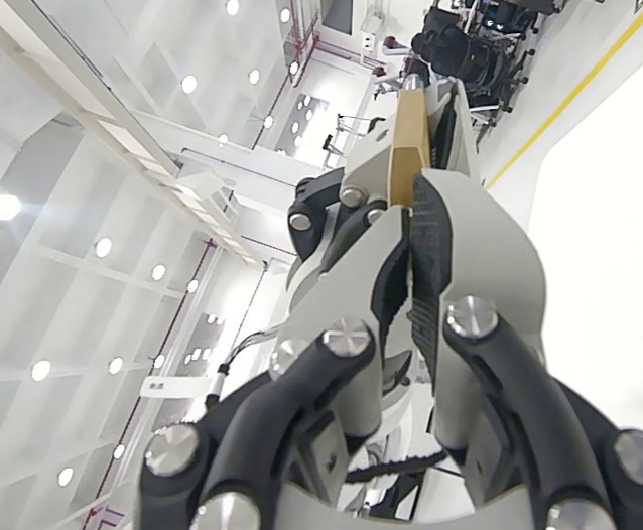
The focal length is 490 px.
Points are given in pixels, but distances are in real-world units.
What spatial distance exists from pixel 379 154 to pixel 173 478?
0.453ft

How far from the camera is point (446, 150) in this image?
186 millimetres

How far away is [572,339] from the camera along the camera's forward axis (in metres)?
0.48

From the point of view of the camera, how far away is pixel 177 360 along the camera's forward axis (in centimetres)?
769.8

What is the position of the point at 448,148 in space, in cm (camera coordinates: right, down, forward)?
(5.1, -4.7, 18.6)

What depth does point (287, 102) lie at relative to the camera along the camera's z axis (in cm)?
763.3

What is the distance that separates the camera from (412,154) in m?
0.17

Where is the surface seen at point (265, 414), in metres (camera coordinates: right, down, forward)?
(-0.009, 0.026, 0.090)

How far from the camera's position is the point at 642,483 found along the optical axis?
7.8cm

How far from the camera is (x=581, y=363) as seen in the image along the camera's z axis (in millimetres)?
455

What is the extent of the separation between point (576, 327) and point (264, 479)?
0.48 metres

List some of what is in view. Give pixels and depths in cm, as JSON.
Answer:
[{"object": "padlock", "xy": [406, 143], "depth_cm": 17.5}]

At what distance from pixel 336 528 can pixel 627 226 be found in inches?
18.12

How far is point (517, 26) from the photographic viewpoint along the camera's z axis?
457.8 cm
